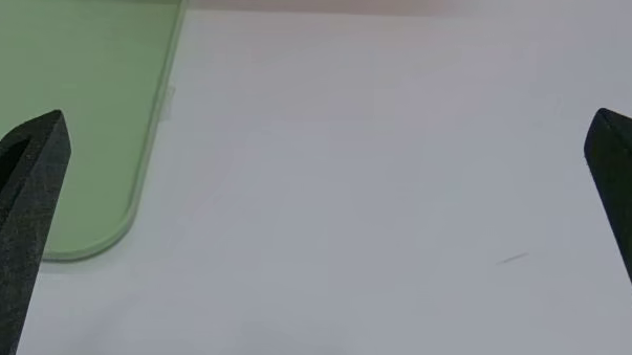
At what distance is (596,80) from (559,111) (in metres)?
0.04

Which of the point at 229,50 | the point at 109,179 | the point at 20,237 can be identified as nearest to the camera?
the point at 20,237

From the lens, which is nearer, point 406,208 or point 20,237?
point 20,237

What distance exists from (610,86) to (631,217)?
38.2 centimetres

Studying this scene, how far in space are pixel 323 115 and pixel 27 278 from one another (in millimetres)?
331

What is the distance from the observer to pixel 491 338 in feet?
1.09

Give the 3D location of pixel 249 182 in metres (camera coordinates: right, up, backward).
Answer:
(-0.038, -0.003, -0.384)

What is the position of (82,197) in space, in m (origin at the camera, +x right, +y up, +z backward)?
(-0.130, -0.011, -0.369)

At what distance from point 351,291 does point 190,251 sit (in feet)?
0.28

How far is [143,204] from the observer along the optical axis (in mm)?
370

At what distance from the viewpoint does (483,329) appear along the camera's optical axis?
0.33 meters

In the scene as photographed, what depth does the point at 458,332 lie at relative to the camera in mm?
332

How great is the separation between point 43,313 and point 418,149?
0.744ft

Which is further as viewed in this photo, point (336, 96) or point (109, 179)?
point (336, 96)

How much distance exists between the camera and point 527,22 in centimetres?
49.5

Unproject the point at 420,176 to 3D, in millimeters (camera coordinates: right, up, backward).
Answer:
(59, 1, -394)

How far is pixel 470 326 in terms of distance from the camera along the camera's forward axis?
0.34 metres

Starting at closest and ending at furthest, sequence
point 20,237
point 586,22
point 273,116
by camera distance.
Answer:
point 20,237 < point 273,116 < point 586,22

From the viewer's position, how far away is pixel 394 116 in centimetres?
42.5

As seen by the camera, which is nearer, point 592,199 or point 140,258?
point 140,258

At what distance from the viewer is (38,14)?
1.536 ft

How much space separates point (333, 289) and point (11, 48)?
0.28 metres

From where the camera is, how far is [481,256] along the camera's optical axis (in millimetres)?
362
